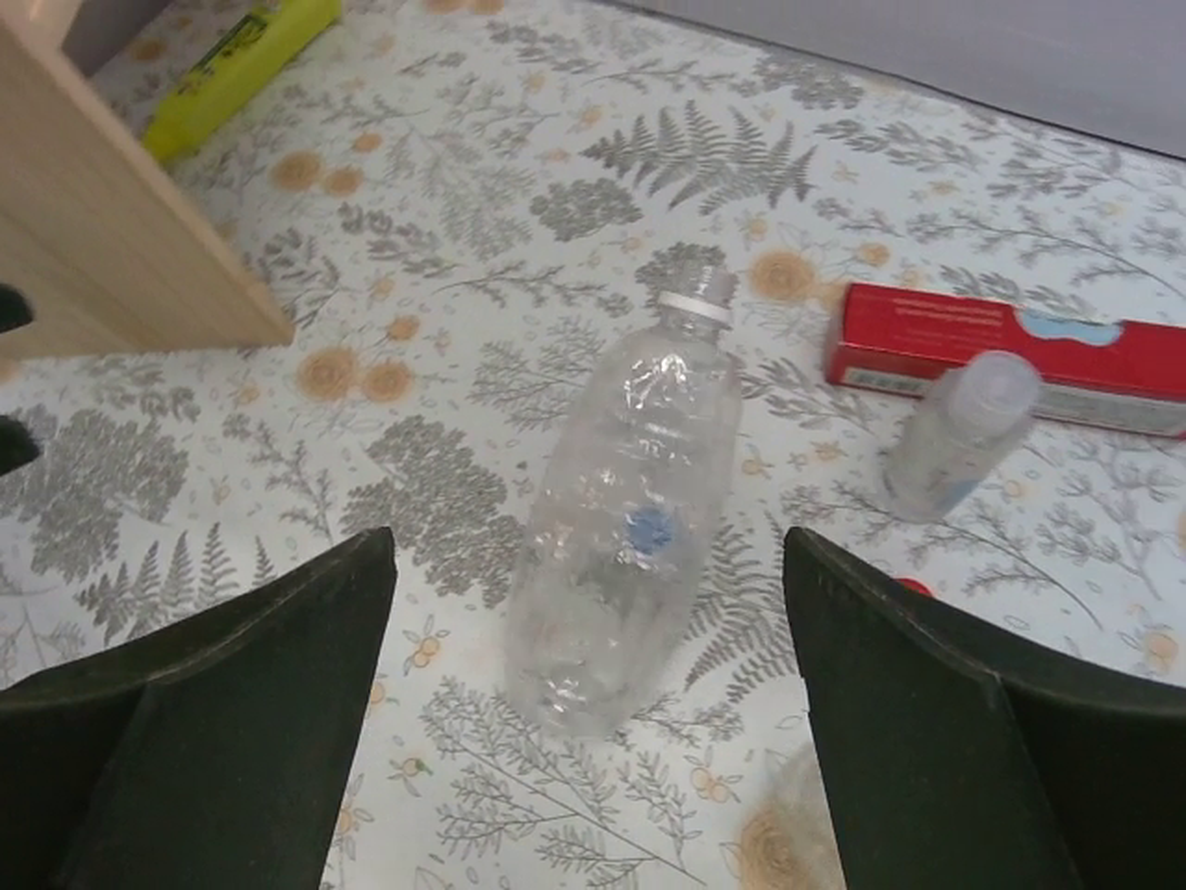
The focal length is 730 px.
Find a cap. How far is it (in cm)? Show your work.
Location: (997, 388)
Edge pixels: (974, 430), (1016, 354)
Apparent span = sqrt((1016 - 974)^2 + (430 - 354)^2) = 87 px
Actual span ≈ 3.3 cm
Distance from the camera = focal length * actual span / apparent span = 730 * 3.3 / 87 = 27.7 cm
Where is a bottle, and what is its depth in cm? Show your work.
Location: (973, 418)
Edge pixels: (924, 400), (992, 468)
Apparent span = sqrt((992 - 924)^2 + (468 - 400)^2) = 96 px
Actual span ≈ 3.9 cm
Distance from the camera = focal length * actual span / apparent span = 730 * 3.9 / 96 = 29.7 cm
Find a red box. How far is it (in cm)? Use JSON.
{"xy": [1114, 375], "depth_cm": 34.3}
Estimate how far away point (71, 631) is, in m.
0.40
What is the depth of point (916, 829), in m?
0.09
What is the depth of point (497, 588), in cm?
38.6
